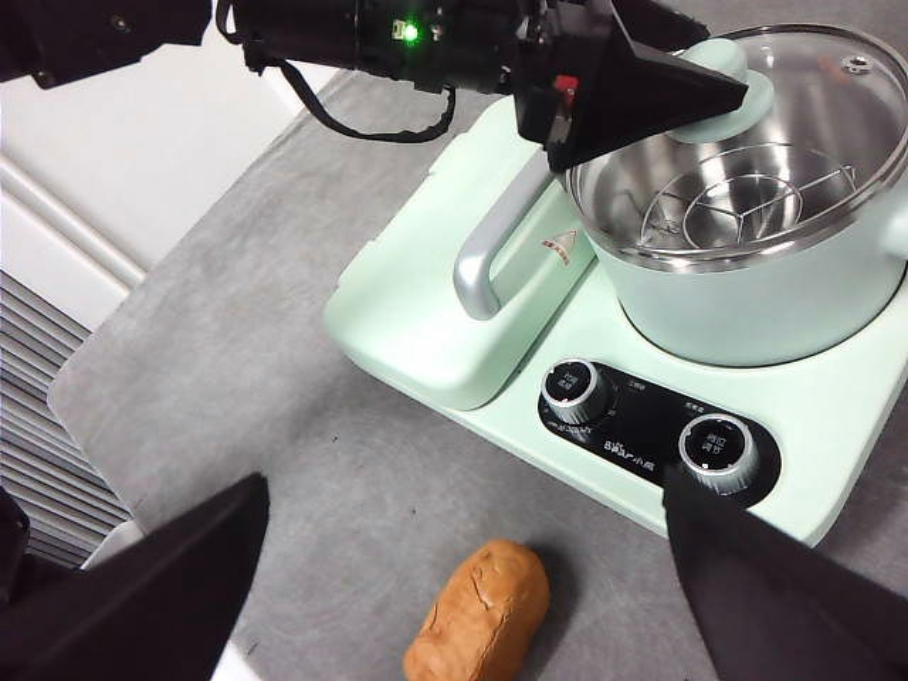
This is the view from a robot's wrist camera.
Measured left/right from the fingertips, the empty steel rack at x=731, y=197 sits 13.8 cm to the right.
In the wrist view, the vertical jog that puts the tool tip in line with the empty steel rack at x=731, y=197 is 1.9 cm up.
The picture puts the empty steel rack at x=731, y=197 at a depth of 33.4 cm.
